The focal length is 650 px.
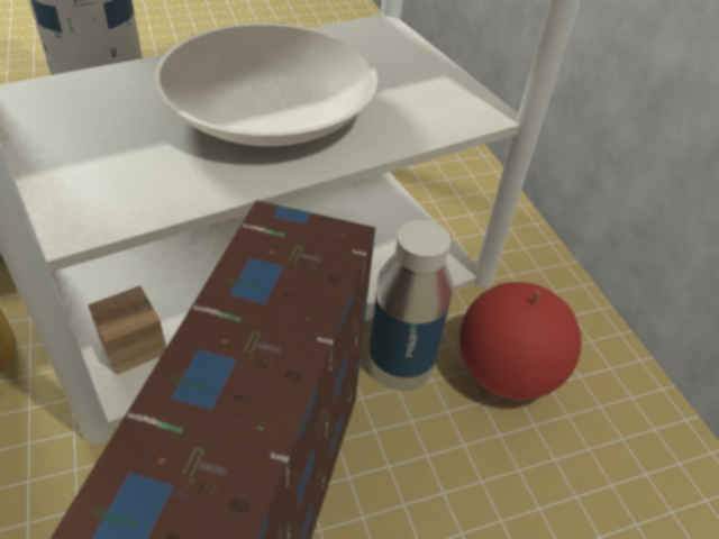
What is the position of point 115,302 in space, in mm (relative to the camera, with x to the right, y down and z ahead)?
(-156, 21, 416)

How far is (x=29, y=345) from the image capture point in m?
0.439

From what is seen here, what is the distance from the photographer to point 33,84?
40.0 centimetres

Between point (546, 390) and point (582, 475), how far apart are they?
0.056 metres

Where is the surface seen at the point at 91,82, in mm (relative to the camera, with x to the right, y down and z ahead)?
(-167, -117, 406)

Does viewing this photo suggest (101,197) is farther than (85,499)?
Yes

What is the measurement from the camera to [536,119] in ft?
1.308

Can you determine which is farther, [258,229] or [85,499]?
[258,229]

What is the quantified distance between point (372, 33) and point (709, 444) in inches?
14.34

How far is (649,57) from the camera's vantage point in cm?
74.9

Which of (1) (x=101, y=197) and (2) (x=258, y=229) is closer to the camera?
(2) (x=258, y=229)

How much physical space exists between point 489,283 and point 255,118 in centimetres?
22.5

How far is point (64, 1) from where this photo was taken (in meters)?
0.478

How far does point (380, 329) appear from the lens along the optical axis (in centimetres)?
40.3

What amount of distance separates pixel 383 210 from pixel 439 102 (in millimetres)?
149

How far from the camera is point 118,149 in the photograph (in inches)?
14.16

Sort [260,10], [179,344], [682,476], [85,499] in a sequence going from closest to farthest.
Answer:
1. [85,499]
2. [179,344]
3. [682,476]
4. [260,10]

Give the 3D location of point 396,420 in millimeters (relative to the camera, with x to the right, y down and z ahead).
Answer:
(23, 97, 417)

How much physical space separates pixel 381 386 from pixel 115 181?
21.1cm

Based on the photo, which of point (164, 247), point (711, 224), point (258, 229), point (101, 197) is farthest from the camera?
point (711, 224)

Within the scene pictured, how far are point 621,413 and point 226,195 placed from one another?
11.55 inches

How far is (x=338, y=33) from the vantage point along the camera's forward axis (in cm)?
47.6

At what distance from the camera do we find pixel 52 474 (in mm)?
376
